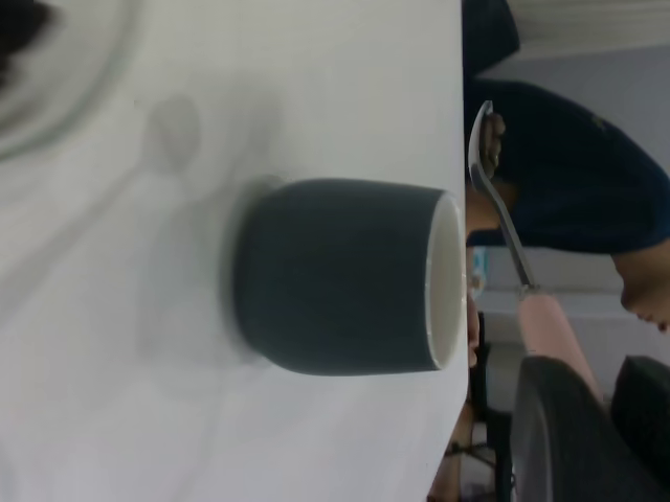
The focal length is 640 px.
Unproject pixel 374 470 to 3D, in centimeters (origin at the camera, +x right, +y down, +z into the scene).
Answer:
(2.5, 16.5, 50.0)

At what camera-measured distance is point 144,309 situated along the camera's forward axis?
0.768ft

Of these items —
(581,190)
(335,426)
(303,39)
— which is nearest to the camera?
(303,39)

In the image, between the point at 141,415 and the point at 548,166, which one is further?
the point at 548,166

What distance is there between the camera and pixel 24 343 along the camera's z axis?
0.18 m

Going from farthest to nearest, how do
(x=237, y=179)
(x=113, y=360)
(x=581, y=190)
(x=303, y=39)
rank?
(x=581, y=190)
(x=303, y=39)
(x=237, y=179)
(x=113, y=360)

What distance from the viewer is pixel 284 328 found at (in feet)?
0.90

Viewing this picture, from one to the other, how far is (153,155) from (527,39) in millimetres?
1252

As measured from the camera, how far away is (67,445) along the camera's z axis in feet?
0.66

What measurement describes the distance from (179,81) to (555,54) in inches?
49.78

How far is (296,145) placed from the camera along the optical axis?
355 mm

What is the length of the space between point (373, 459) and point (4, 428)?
1.166ft

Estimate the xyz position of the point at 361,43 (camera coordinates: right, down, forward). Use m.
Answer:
(0.014, -0.153, 0.457)

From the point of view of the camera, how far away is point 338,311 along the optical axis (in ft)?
0.87

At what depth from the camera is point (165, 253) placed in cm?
24.5

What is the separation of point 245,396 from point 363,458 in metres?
0.20

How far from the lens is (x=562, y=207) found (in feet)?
3.52

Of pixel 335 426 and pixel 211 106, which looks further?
pixel 335 426

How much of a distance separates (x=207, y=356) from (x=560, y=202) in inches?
35.90

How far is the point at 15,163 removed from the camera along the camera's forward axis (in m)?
0.18

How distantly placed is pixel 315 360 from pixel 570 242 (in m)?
0.92

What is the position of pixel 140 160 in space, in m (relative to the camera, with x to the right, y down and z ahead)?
(-0.072, -0.035, 0.232)
